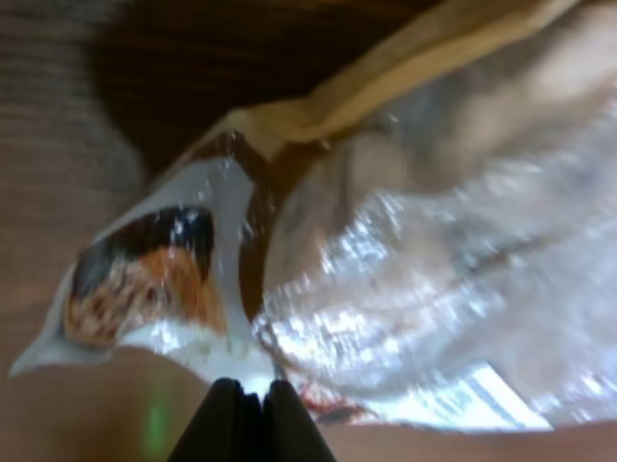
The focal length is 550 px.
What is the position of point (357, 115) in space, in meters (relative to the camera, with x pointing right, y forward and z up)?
(0.006, 0.075, 0.016)

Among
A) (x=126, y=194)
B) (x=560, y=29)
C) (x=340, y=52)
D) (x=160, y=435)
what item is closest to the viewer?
(x=560, y=29)

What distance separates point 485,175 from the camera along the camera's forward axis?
0.076 m

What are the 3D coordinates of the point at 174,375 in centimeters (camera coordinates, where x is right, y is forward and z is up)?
(-4.9, 19.3, -5.2)

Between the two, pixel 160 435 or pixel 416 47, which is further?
pixel 160 435

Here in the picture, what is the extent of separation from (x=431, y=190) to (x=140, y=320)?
0.163ft

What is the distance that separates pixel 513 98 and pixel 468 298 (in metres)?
0.032

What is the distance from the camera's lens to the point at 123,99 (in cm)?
9.7

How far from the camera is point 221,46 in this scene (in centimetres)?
9.0

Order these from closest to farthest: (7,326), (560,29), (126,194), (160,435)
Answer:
(560,29) → (126,194) → (7,326) → (160,435)

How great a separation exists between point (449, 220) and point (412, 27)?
31mm

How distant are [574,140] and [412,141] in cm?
2.1

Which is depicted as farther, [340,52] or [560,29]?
[340,52]

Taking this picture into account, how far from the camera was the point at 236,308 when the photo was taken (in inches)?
3.45

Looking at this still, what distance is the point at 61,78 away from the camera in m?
0.092

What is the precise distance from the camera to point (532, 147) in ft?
0.244

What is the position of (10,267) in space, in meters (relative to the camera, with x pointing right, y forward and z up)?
(-0.079, 0.137, -0.010)

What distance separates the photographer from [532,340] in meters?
0.096

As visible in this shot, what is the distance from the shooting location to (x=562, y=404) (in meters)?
0.107

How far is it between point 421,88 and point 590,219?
0.032 meters

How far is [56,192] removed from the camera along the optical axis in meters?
0.115

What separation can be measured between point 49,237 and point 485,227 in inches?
3.93

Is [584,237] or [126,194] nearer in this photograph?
[584,237]
